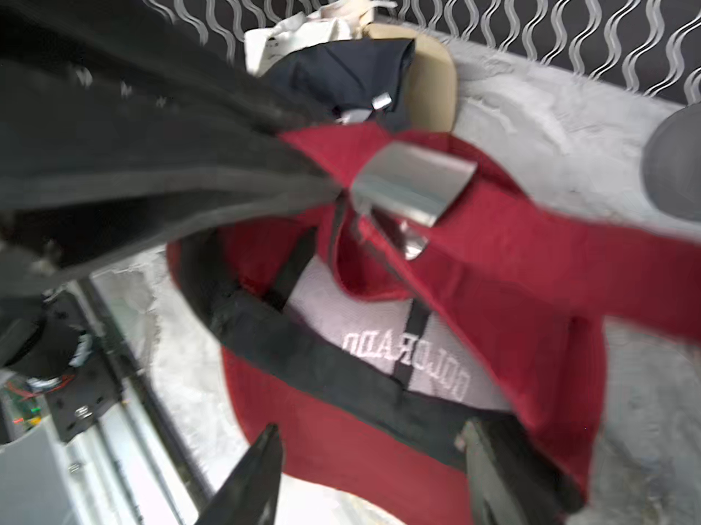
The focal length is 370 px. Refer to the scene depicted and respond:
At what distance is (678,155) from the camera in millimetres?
415

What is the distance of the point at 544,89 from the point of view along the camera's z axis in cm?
54.4

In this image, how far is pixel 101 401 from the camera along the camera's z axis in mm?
444

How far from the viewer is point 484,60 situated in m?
0.613

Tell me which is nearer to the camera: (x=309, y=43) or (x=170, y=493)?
(x=170, y=493)

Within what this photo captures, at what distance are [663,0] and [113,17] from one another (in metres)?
0.636

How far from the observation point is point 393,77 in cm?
45.2

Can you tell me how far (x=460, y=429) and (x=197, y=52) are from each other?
0.178m

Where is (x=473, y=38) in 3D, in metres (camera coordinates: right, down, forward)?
(0.236, -0.400, 0.663)

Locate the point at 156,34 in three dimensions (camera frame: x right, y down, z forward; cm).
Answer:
(-3.5, -3.9, 6.7)

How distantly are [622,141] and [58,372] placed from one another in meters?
0.747

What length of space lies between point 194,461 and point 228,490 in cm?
37.7

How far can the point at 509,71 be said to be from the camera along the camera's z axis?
0.583 meters

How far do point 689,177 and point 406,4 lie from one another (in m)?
0.593

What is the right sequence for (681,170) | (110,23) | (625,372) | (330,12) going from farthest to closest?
(330,12) → (681,170) → (625,372) → (110,23)

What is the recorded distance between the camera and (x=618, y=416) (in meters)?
0.321

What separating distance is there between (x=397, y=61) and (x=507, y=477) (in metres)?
0.463

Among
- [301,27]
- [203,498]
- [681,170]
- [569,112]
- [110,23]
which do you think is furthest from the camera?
[301,27]

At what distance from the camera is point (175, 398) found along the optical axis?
439 mm

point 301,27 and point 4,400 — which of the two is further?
point 301,27

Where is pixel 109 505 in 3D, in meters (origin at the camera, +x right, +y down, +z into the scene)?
(-0.233, 0.220, 0.398)

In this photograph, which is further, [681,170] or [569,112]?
[569,112]

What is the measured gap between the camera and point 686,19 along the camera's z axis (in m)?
0.419
